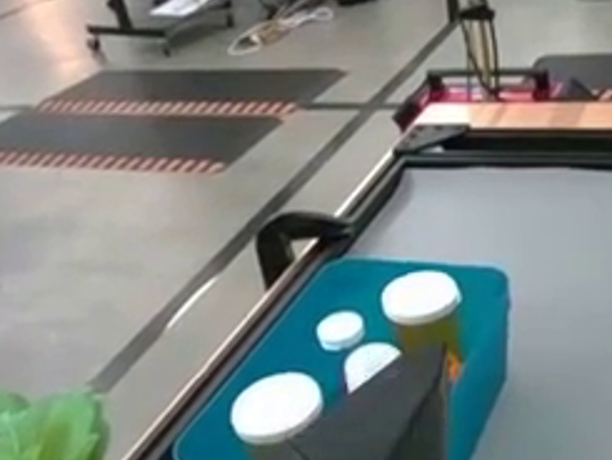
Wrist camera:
If I'm looking through this camera, how far away is the spot at pixel column 161, row 363? [centimeters] Leave out the unit.
Answer: 210
Let me know the depth of the spot at pixel column 106, row 363. [centimeters] Leave out the unit.
Answer: 216
How far does the spot at pixel column 161, row 3 lie from the point of view of this shot? [centimeters] Leave out the unit.
Answer: 471
What's nearer the camera in this picture, the spot at pixel column 231, row 128 or the spot at pixel column 263, row 241?
Answer: spot at pixel column 263, row 241
How far does the spot at pixel column 433, row 398 lie from the point of view of this shot? [centimeters] Leave out the unit.
Answer: 9
Camera distance of the spot at pixel column 188, row 191? [centimeters] Leave out the unit.
Answer: 293
